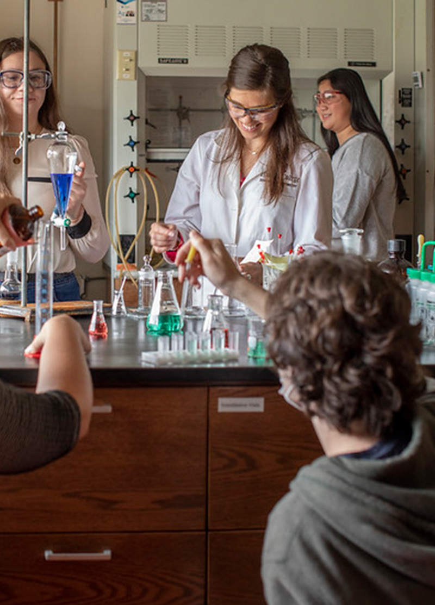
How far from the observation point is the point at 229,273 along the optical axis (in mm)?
1700

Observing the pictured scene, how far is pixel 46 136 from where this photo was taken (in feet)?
7.03

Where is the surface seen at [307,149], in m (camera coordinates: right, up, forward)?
(0.29, 0.49, 2.67)

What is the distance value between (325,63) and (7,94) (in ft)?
6.35

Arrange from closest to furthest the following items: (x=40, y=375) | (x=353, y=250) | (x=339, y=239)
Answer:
(x=40, y=375) < (x=353, y=250) < (x=339, y=239)

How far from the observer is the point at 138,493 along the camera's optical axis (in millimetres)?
1637

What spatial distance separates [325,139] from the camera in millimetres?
3938

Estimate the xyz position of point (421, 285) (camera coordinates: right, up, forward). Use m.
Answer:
(0.51, 0.04, 2.06)

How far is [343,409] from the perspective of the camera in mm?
968

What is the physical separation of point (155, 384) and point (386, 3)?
317 centimetres

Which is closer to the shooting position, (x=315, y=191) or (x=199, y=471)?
(x=199, y=471)

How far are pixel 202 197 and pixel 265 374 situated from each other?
1.27 metres

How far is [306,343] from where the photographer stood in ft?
3.13

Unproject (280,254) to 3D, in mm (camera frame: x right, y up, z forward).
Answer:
(201, 152, 2617)

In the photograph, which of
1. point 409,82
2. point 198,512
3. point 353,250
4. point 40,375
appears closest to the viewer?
point 40,375

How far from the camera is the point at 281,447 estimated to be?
167 centimetres

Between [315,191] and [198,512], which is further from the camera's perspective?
[315,191]

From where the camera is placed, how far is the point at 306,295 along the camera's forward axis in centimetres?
96

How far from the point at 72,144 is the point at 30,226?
632 mm

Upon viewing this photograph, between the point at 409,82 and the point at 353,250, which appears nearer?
the point at 353,250

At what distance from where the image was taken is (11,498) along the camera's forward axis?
5.29 ft

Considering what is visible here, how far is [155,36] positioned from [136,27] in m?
0.10

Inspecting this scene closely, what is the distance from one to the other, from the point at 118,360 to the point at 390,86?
9.83 feet
